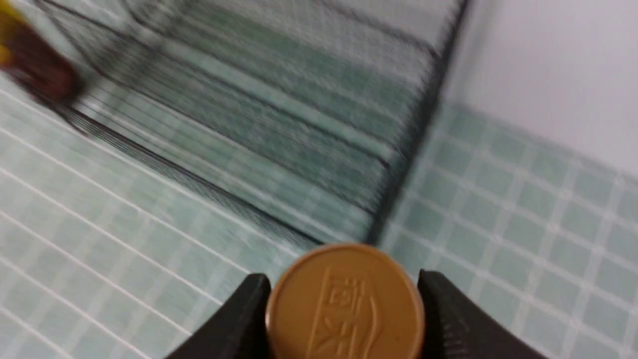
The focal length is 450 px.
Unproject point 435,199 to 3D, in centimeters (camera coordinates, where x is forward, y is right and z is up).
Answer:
(49.1, 11.7, -1.2)

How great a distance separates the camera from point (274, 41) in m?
0.569

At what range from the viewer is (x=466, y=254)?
18.47 inches

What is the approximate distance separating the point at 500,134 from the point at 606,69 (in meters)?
0.138

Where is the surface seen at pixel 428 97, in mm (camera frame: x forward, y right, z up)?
(486, 108, 97)

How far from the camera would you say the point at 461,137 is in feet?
1.684

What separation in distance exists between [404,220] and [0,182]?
18.68 inches

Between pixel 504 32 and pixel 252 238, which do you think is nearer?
pixel 504 32

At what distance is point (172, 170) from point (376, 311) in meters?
0.463

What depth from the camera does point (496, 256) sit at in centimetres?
46.7

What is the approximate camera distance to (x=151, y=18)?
1.959ft

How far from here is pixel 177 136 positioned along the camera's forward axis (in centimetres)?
53.5

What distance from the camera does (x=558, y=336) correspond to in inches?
17.24

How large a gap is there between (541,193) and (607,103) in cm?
11.0

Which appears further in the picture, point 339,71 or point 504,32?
point 339,71

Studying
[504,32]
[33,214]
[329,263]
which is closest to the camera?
[329,263]

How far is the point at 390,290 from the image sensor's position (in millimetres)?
102

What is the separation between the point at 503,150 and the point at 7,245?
1.850 feet

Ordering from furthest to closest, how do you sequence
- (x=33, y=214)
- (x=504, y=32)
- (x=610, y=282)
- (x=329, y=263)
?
(x=33, y=214) → (x=610, y=282) → (x=504, y=32) → (x=329, y=263)

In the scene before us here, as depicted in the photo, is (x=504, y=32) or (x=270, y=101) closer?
(x=504, y=32)

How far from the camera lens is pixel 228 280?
47.2 cm

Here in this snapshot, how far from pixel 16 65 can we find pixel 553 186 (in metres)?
0.588

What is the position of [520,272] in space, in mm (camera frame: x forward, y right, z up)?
(460, 195, -86)
